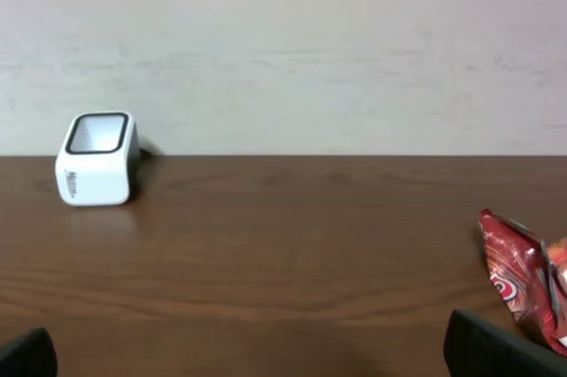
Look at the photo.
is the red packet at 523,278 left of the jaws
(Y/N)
N
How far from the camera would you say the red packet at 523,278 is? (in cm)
I'd say 33.3 cm.
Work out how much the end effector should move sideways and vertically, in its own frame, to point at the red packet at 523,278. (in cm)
The gripper should go 24.4 cm right and 11.9 cm down.
